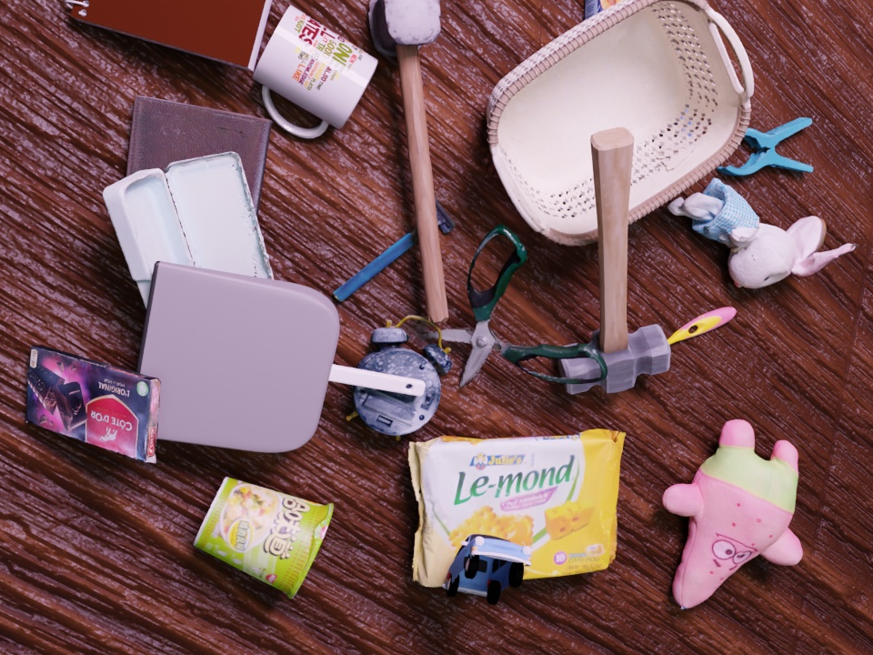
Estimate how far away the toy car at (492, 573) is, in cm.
80.3
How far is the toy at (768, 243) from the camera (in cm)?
94.3
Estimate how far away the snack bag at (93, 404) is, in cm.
74.0
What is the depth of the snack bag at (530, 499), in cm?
91.0
